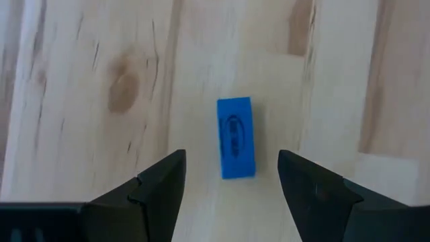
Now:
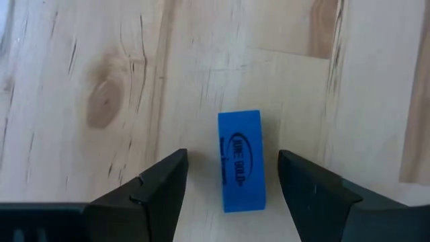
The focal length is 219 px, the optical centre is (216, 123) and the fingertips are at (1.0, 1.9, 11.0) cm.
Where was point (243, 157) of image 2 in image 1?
[237, 134]
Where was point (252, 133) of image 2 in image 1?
[244, 115]
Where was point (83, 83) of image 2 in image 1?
[105, 77]
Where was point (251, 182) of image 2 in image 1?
[244, 154]
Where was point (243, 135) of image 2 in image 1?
[237, 117]
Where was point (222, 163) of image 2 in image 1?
[220, 139]
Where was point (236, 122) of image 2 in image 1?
[231, 107]
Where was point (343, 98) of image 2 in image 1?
[316, 89]
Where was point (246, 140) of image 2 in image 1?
[240, 120]
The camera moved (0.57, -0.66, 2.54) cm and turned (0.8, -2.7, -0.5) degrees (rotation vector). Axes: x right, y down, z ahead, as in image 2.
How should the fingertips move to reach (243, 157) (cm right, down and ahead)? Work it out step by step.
Match in image 1: (237, 134)
Lens distortion: small
Without the rotation = (237, 134) rotated by (-0.8, 2.7, 0.5) degrees = (247, 137)
Disparity in y = 137 - 157 = -20 px
Pixels from centre = 137 - 123 = 14 px
Depth = (focal length × move down - pixels from centre × move ahead) / disparity = (219 × (-0.66) - 14 × 2.54) / (-20) = (-144.54 - 35.56) / (-20) = -180.1 / (-20) = 9.0 cm
Right of the camera = (x - centre x) × depth / focal length = (243 - 216) × 9.0 / 219 = 1.1 cm
Down from the camera = (y - centre y) × depth / focal length = (157 - 123) × 9.0 / 219 = 1.4 cm
From the fingertips = (right, down, depth) - fingertips = (1.1, 1.4, 9.0) - (1.0, 1.9, 11.0) = (0.1, -0.5, -2.0) cm
Between the fingers? maybe
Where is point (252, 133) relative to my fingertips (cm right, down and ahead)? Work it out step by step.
Match in image 1: (244, 115)
Lens distortion: small
Without the rotation = (244, 115) rotated by (-0.8, 2.7, 0.5) degrees = (255, 118)
Disparity in y = 118 - 133 = -15 px
Pixels from centre = 118 - 123 = -5 px
Depth = (focal length × move down - pixels from centre × move ahead) / disparity = (219 × (-0.66) - (-5) × 2.54) / (-15) = (-144.54 - (-12.7)) / (-15) = -131.84 / (-15) = 8.8 cm
Right of the camera = (x - centre x) × depth / focal length = (252 - 216) × 8.8 / 219 = 1.4 cm
Down from the camera = (y - centre y) × depth / focal length = (133 - 123) × 8.8 / 219 = 0.4 cm
From the fingertips = (right, down, depth) - fingertips = (1.4, 0.4, 8.8) - (1.0, 1.9, 11.0) = (0.4, -1.5, -2.2) cm
Between the fingers? no
